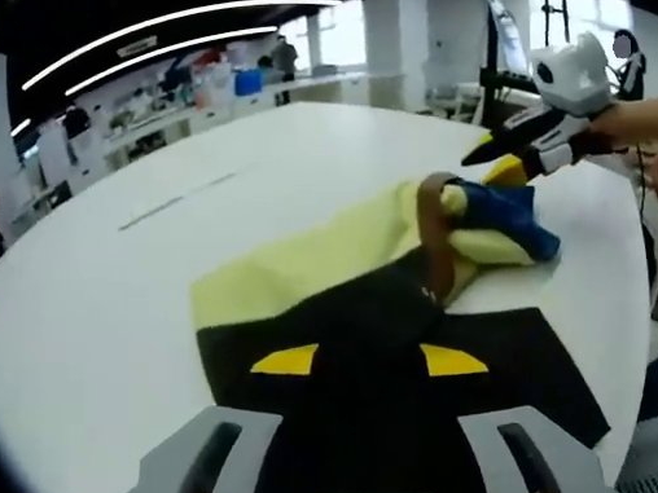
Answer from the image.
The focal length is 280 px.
Q1. i need the depth for the spot at pixel 494,149
(in millimetres) Reply in plain English.
A1. About 228 mm from the camera.

Q2. How much distance separates the camera from the spot at pixel 438,69? (in millimetres) Reply in plain English.
A2. That's 3452 mm.

Q3. Is it more than 360 mm from the camera to the spot at pixel 562,106? Write 1 for yes and 0 for no.
A3. 0

Q4. which of the spot at pixel 486,183 and the spot at pixel 523,366 does the camera see from farther away
Reply in plain English.
A4. The spot at pixel 486,183 is the farther one.

